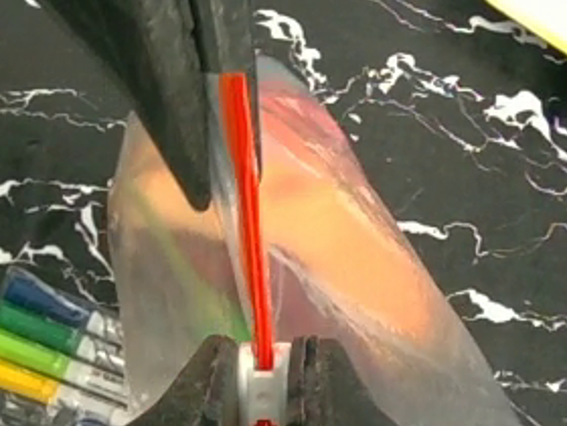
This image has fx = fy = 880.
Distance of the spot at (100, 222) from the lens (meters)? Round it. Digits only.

0.43

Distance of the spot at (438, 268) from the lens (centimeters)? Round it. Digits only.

47

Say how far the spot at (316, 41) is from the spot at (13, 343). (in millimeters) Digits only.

231

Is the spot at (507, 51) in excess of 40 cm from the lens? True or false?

True.

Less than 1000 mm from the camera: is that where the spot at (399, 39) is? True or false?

True.

